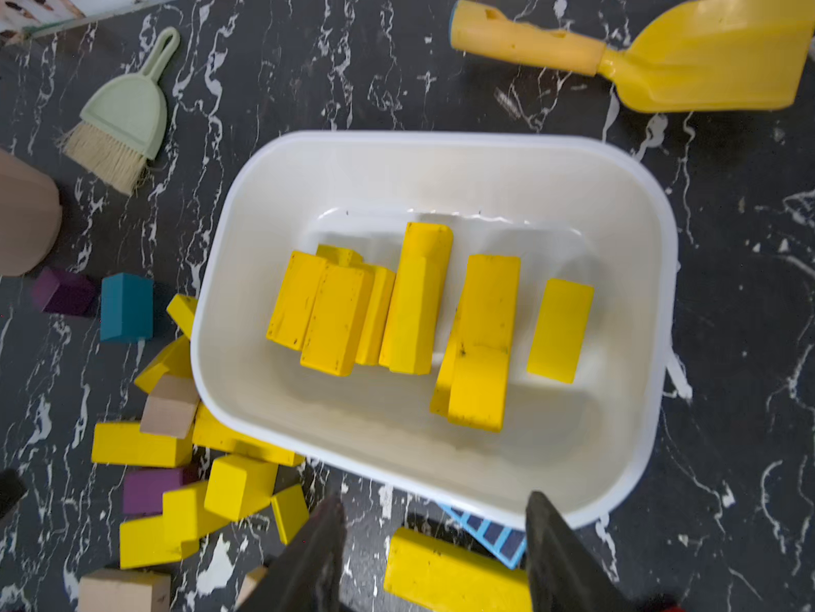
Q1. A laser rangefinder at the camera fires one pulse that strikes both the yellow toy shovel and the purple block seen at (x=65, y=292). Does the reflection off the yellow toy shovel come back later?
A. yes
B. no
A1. B

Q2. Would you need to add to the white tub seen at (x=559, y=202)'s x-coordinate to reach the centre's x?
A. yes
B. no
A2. B

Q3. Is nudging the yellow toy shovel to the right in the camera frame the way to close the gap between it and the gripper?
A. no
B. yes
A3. A

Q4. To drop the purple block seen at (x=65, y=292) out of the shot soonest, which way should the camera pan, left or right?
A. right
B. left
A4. A

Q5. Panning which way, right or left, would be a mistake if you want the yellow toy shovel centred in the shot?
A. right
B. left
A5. B

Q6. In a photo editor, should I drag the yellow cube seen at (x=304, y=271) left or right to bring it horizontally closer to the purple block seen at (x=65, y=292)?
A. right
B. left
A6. B

